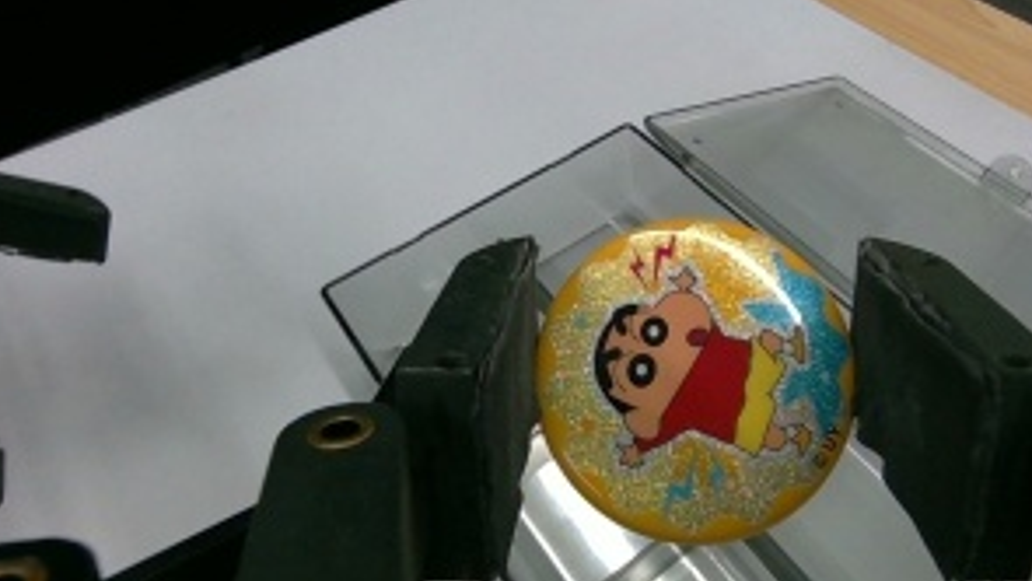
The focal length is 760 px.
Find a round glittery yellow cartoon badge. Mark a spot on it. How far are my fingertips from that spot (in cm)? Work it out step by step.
Where the fingertips would meet: at (688, 292), depth ≈ 11.2 cm
Round glittery yellow cartoon badge: at (694, 348), depth ≈ 8.7 cm
Forward = object depth − fingertip depth = 8.7 − 11.2 = -2.5 cm
Right of the fingertips ≈ -0.1 cm
Down from the fingertips ≈ 0.5 cm
Distance = √(forward² + right² + down²) = √((-2.5)² + (-0.1)² + 0.5²) = 2.6 cm
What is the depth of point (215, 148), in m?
0.349
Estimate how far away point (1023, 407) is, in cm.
6.5
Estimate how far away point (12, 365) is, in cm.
27.5
